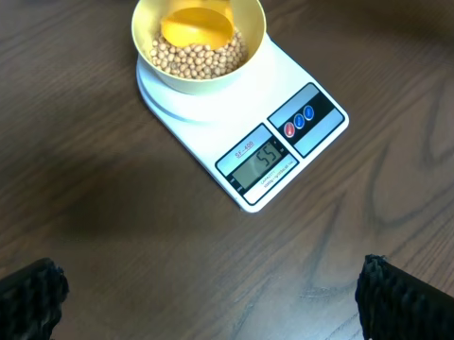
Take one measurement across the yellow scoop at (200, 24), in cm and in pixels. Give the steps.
Real span ≈ 7.1 cm
Endpoints: (161, 24), (234, 24)
Span in pixels = 234 - 161 = 73 px
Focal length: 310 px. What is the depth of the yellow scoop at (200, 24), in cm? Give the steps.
Distance from the camera = focal length * real span / span in pixels = 310 * 7.1 / 73 = 30.2 cm
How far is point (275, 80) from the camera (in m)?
0.324
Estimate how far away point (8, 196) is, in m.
0.303
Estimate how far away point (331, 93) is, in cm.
34.8
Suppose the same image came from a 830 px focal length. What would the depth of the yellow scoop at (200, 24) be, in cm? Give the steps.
Distance from the camera = focal length * real span / span in pixels = 830 * 7.1 / 73 = 80.7 cm
